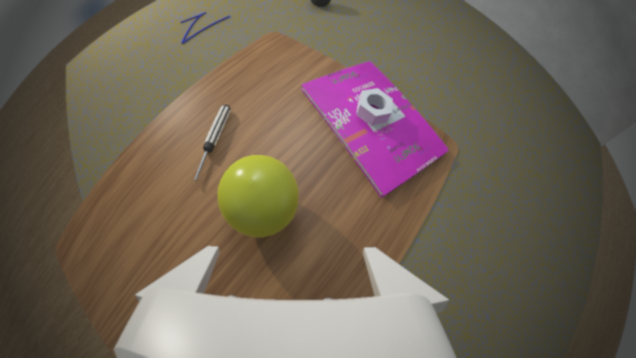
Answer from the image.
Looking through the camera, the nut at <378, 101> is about 28 cm away.
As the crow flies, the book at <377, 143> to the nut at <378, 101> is 6 cm.
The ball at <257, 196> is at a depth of 17 cm.
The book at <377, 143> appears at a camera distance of 27 cm.
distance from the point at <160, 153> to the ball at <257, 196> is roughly 17 cm
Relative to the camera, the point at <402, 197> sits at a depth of 26 cm.
